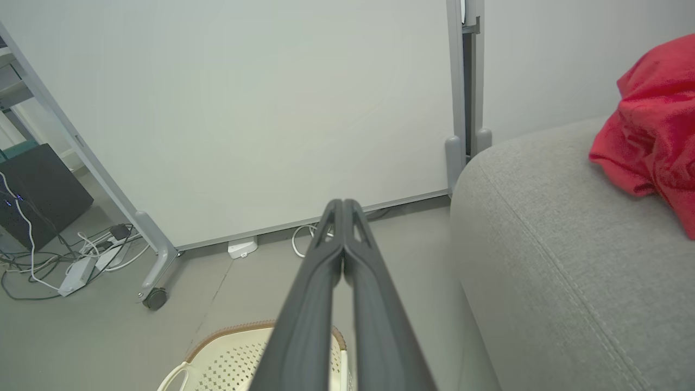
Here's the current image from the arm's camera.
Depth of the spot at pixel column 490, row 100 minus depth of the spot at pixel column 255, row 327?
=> Around 0.168 meters deeper.
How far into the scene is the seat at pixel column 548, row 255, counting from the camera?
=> 0.239 meters from the camera.
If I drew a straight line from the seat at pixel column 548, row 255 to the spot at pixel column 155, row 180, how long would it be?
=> Estimated: 0.904 meters.
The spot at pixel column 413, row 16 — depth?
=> It's roughly 0.544 meters from the lens.
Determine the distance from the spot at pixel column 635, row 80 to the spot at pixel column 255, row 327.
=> They're about 0.611 meters apart.
